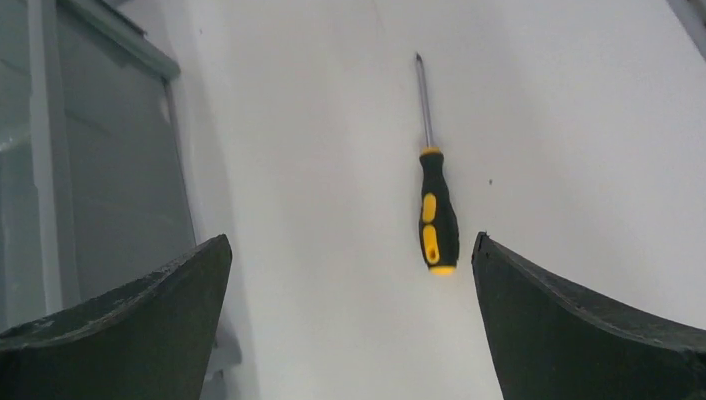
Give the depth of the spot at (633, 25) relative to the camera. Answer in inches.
About 13.6 inches.
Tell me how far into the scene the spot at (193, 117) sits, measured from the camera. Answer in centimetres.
About 46.2 centimetres.
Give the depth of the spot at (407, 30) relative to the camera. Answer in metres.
About 0.407 metres.
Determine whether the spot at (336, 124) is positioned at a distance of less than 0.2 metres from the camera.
No.
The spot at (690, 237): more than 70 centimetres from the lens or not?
No.
